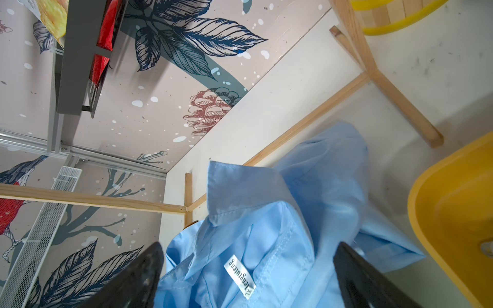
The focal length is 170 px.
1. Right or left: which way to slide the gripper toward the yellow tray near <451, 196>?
right
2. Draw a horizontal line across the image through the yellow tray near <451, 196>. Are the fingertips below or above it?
below
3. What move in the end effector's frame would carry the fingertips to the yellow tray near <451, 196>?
218 mm to the right, 35 mm down and 85 mm forward
